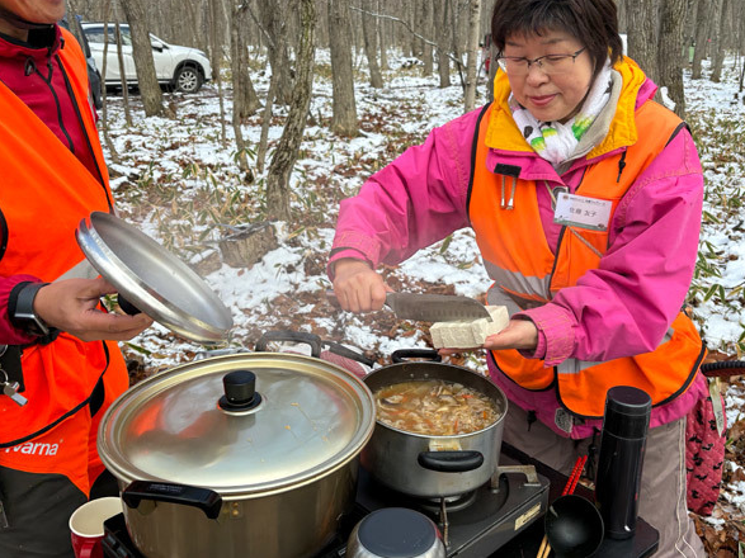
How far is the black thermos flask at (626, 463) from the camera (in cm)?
149.9
